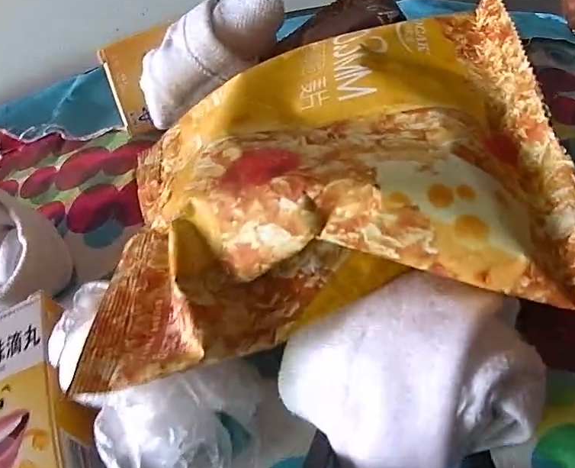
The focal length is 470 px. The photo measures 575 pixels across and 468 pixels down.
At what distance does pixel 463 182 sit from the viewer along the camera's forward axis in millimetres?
95

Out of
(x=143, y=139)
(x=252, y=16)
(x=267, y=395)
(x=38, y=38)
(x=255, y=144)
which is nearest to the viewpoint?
(x=255, y=144)

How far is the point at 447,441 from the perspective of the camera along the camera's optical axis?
83mm

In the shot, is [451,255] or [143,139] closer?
[451,255]

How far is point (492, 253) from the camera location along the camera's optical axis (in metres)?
0.090

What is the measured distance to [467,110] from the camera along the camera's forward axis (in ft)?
0.379

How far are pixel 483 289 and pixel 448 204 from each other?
0.070 feet

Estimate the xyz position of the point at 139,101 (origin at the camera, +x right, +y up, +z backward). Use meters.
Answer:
(-0.073, 0.065, -0.214)

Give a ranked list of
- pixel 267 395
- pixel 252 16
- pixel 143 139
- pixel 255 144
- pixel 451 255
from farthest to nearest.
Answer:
1. pixel 143 139
2. pixel 252 16
3. pixel 267 395
4. pixel 255 144
5. pixel 451 255

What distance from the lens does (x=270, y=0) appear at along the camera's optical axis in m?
0.174

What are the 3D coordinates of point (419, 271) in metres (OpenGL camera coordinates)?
(0.030, -0.008, -0.105)

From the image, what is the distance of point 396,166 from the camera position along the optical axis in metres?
0.098

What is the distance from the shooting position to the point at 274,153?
0.360 feet

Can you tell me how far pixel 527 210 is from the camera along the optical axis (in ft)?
0.329

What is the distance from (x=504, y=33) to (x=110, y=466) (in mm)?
166

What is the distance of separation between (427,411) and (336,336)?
0.027 m

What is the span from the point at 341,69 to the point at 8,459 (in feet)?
0.481

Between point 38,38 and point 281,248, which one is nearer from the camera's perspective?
point 281,248

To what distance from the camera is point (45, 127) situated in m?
0.250

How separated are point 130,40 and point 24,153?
0.352 feet

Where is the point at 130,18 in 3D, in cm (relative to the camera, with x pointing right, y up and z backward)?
(-12.3, 16.1, -31.1)

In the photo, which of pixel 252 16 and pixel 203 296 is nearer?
pixel 203 296

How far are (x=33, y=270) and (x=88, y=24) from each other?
0.746ft
